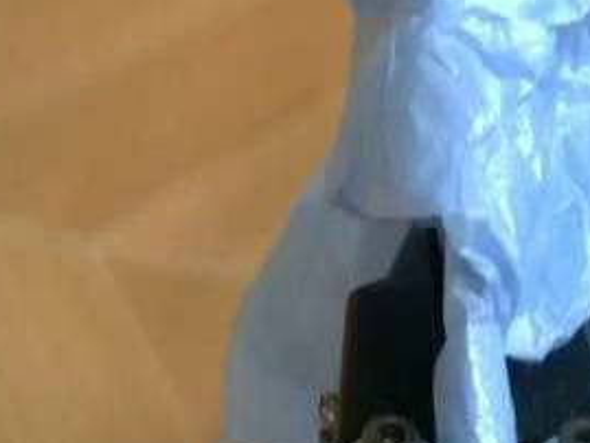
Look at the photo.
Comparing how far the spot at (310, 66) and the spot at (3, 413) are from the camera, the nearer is the spot at (3, 413).
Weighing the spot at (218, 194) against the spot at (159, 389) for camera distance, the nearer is the spot at (159, 389).
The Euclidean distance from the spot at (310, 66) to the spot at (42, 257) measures 25.6cm.
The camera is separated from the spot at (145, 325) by 50.9cm.
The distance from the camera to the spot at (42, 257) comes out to 53.5cm.
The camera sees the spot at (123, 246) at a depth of 54.0cm.
